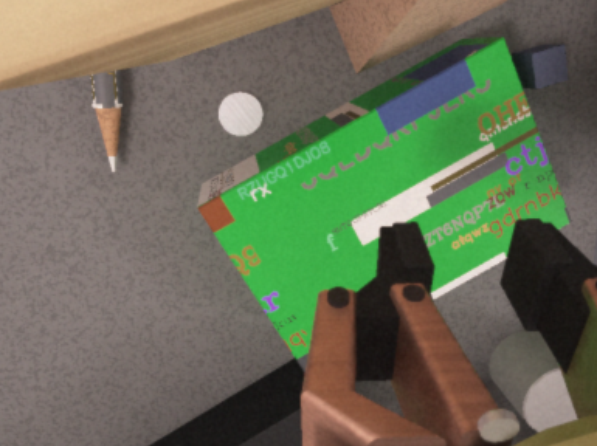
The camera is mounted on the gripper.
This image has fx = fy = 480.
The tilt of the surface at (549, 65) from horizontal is 0°.
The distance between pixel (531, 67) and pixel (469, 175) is 7 cm.
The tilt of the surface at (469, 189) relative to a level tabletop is 0°.
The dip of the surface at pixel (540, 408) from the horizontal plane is 0°.
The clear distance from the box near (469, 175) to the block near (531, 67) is 2 cm.
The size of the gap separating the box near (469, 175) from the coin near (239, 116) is 1 cm.
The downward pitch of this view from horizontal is 68°.
